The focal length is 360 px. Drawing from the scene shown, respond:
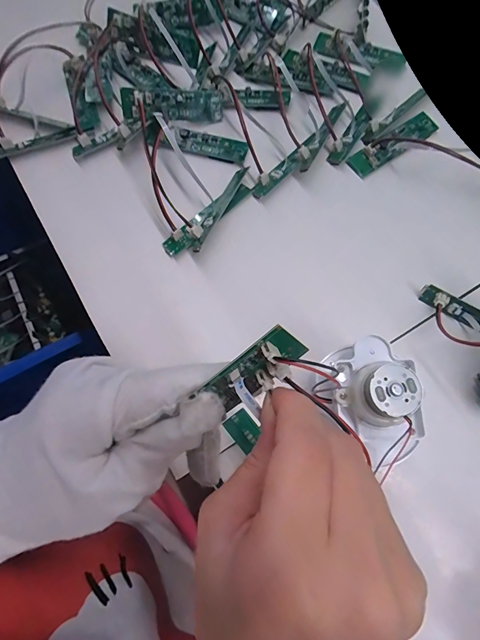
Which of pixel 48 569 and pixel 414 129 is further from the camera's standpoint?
pixel 414 129

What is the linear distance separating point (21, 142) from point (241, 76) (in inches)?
8.05

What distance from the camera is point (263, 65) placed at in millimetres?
337

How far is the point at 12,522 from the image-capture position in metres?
0.15

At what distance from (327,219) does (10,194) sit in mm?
699

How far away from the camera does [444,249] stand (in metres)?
0.29

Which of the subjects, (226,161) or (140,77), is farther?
(140,77)

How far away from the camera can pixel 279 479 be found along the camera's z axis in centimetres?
10.1

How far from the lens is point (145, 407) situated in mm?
136

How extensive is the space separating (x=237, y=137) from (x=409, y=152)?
0.488 ft

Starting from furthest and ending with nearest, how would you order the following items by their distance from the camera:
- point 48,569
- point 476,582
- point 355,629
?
point 48,569, point 476,582, point 355,629

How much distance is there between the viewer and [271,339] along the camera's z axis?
13.5 centimetres

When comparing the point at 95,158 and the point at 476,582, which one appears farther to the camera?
the point at 95,158

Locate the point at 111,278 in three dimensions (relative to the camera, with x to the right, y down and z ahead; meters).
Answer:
(-0.100, -0.032, 0.290)

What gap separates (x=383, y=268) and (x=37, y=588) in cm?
33.2

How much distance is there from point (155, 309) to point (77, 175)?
13.6 centimetres

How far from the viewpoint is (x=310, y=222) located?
0.995ft

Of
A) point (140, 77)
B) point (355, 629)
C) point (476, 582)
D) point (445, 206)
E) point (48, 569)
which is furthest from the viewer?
point (140, 77)

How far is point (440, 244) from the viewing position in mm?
296

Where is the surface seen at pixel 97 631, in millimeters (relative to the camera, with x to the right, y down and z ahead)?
(-88, 193, 228)

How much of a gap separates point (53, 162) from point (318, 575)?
1.145ft

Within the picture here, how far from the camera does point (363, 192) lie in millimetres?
305

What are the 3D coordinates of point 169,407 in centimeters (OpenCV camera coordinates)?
(-2.6, 3.3, 13.8)
